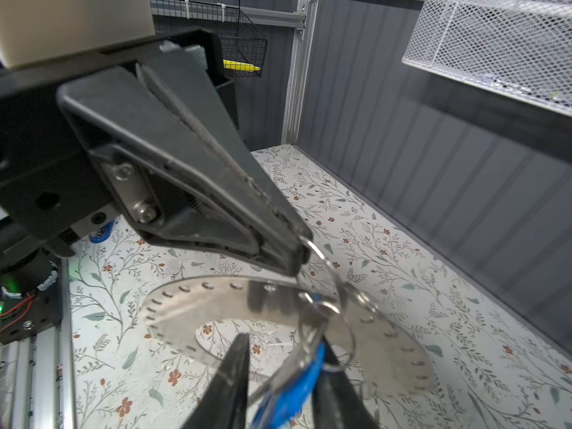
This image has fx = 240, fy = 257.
I'd like the distance from the camera to point (60, 237). Measure in cm. Answer in a sentence.
=> I'd estimate 9.6cm.
How much more distant than point (348, 122) is point (276, 144)? Measure in cm. Tell me briefly.
=> By about 22.9cm.
What depth does the camera see point (28, 309) at? Measure in cm. Answer in a sentence.
=> I'd estimate 37.8cm.
Please tell me the depth of point (491, 85) as seen from the camera. Measure in cm. Tell me briefly.
=> Roughly 36.6cm.
Is point (166, 237) more in the foreground than point (80, 389)?
=> yes
What distance is there between point (28, 309) and point (276, 144)? Measure in cm. Tell me briefly.
=> Best guess: 81.2cm.
